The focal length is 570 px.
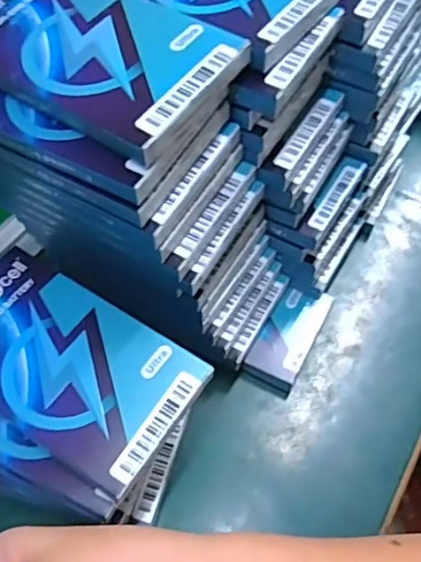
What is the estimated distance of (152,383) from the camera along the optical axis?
0.28 metres

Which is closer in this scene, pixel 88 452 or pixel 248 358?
pixel 88 452

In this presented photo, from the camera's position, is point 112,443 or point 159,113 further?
point 112,443

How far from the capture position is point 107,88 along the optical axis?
0.25 metres

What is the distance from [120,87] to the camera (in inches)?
9.65

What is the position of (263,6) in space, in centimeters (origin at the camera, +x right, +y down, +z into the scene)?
(2.6, -13.4, 28.1)

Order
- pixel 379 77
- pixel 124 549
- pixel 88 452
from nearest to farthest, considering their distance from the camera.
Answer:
1. pixel 124 549
2. pixel 88 452
3. pixel 379 77

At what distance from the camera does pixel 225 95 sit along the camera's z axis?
276mm

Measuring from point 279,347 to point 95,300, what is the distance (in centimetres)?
13.8

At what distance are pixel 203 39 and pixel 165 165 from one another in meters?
0.06

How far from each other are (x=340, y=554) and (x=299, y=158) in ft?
0.67

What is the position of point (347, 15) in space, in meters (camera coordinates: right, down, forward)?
(0.072, -0.140, 0.305)

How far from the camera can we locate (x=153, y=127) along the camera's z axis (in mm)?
233

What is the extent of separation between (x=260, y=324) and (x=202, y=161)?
0.460 ft

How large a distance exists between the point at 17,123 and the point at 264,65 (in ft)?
0.38

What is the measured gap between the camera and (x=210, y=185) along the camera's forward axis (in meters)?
0.29

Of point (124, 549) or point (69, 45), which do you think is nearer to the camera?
point (124, 549)

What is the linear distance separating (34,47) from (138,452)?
19.0 centimetres

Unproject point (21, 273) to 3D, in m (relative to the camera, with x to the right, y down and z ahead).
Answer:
(-0.103, -0.004, 0.312)

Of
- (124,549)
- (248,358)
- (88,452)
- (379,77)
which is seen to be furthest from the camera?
(248,358)

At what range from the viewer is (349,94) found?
346 mm

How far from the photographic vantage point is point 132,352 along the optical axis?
28.9 cm

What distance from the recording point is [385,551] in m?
0.27
